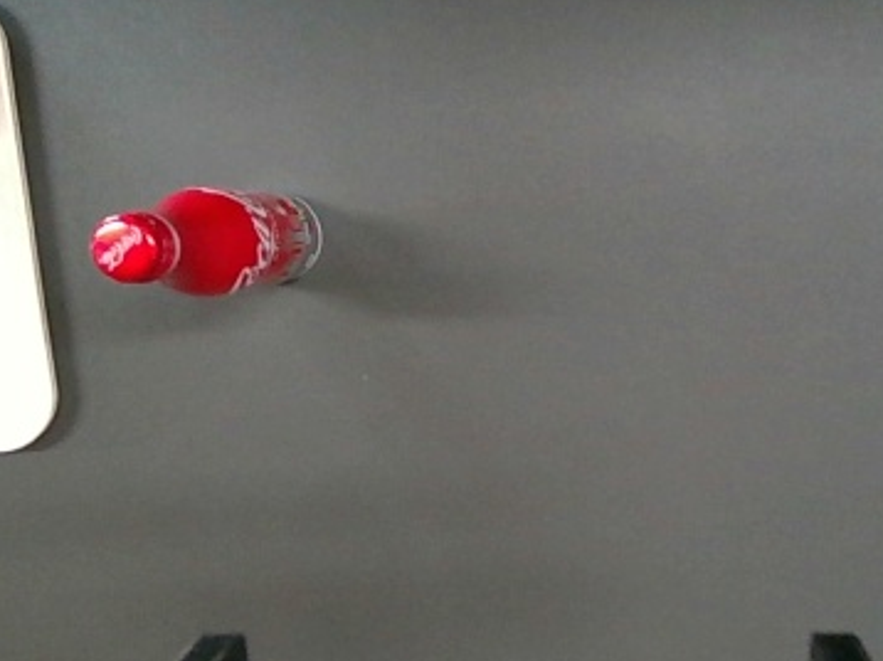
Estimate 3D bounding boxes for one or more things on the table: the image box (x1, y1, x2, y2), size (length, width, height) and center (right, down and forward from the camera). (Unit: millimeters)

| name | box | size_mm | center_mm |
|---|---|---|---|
| red soda bottle | [91, 187, 321, 296] | [48, 47, 183] | [-98, -44, 479] |

